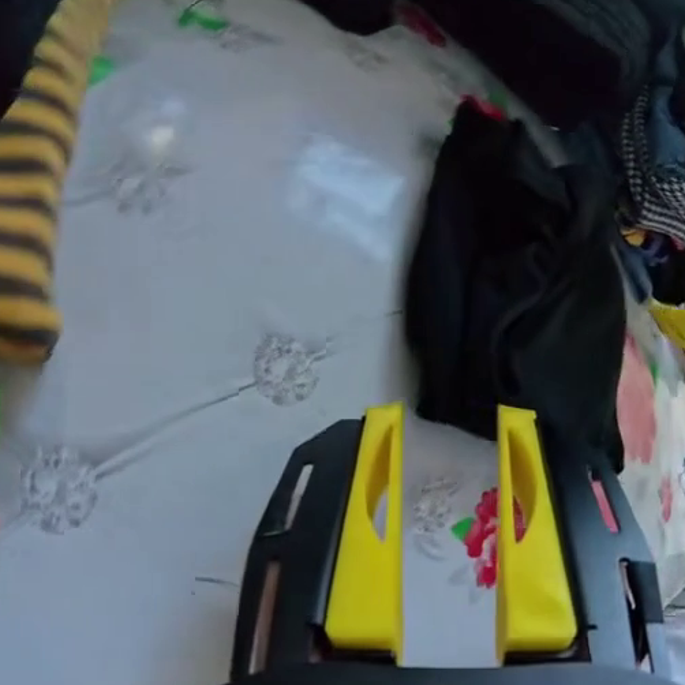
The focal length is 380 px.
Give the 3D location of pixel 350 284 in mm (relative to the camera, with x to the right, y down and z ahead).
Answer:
(4, -40, 266)

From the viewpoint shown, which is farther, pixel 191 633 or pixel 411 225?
pixel 411 225

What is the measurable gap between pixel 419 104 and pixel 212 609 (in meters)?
0.457

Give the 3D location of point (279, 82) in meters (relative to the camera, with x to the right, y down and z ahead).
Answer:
(-0.063, -0.207, 0.280)

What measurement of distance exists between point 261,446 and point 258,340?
0.059 meters

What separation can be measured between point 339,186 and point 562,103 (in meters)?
0.483

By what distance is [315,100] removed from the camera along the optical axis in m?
0.295

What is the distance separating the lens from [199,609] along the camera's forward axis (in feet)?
0.528

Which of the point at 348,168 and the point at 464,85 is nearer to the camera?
the point at 348,168

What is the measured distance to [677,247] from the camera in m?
0.522

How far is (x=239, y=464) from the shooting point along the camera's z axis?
0.649 feet

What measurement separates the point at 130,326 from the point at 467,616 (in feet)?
0.956

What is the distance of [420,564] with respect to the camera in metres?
0.227

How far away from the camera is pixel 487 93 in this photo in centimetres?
47.0

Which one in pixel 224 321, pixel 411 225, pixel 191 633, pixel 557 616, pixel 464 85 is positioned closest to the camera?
pixel 557 616

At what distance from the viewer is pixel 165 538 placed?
168 millimetres

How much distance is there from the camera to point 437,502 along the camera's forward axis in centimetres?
24.9

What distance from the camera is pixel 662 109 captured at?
0.369 metres

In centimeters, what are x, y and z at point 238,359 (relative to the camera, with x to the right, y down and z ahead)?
(-5.8, 0.8, 21.5)

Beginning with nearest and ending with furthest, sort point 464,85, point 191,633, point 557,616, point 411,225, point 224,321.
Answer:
1. point 557,616
2. point 191,633
3. point 224,321
4. point 411,225
5. point 464,85

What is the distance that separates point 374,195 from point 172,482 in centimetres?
24.3

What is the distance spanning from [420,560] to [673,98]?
670mm

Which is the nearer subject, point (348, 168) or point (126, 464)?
point (126, 464)
